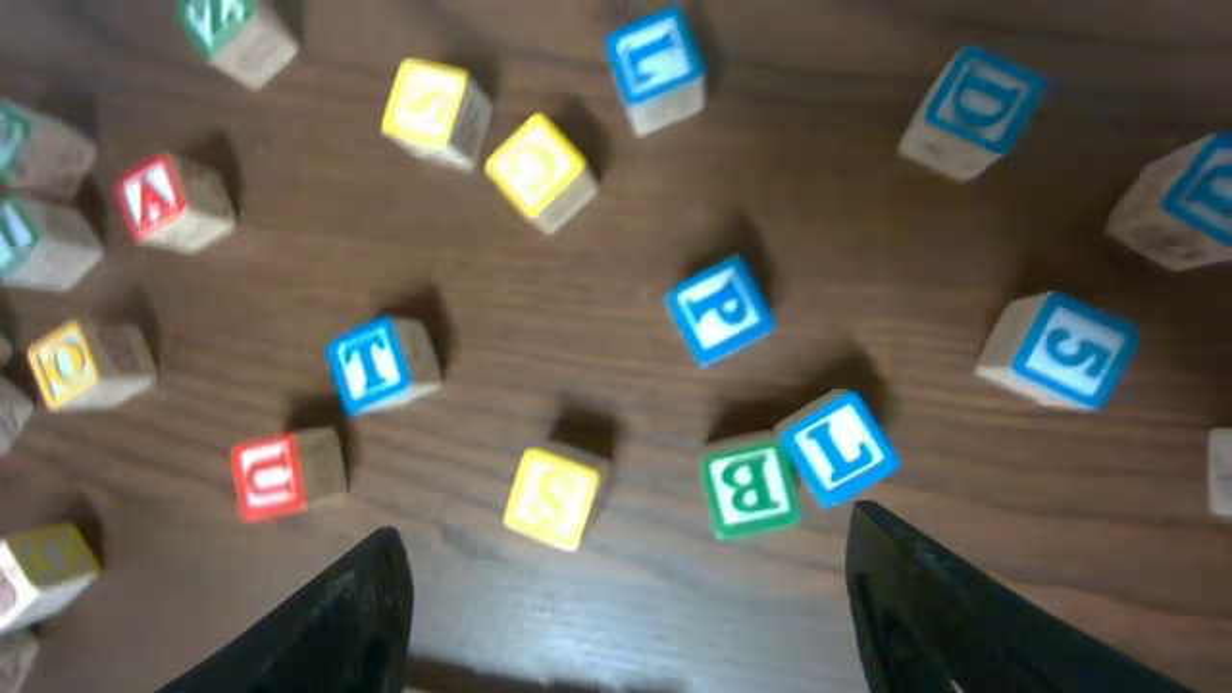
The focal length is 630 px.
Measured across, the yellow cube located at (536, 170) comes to 0.038 m.
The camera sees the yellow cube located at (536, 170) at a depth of 0.237 m.
